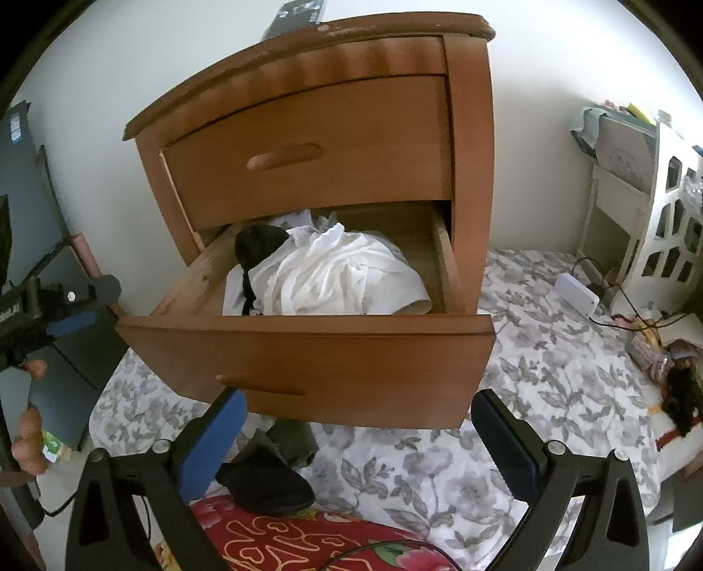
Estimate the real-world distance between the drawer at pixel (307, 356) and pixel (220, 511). 20.5cm
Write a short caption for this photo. Wooden dresser with an open drawer of clothes
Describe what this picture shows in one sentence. A gripper's two jaws point toward a brown wooden chest whose lower drawer is pulled open with white and black fabric inside, set on a grey and white floral-patterned surface with dark cloth and a red patterned item in front.
